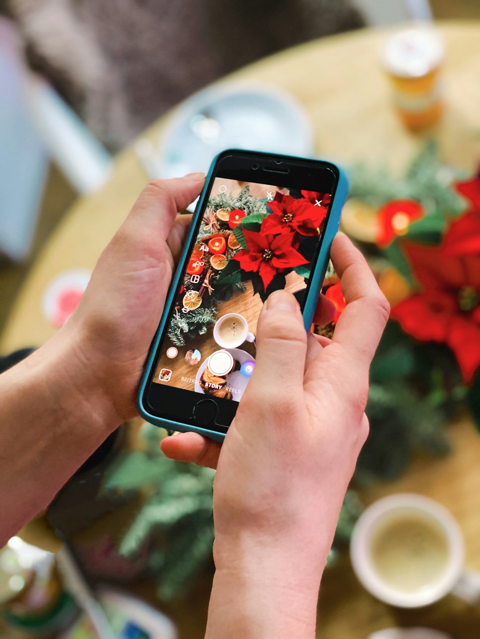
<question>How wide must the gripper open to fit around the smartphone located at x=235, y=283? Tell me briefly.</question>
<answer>Something like 0.074 m.</answer>
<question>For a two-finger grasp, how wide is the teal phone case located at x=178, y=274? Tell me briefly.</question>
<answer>Best guess: 0.076 m.</answer>
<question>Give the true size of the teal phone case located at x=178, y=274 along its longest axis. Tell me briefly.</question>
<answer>Approximately 0.160 m.</answer>
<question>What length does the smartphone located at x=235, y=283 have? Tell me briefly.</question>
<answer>Around 0.154 m, longest side.</answer>
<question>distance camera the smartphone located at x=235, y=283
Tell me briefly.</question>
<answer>Somewhere near 0.456 m.</answer>
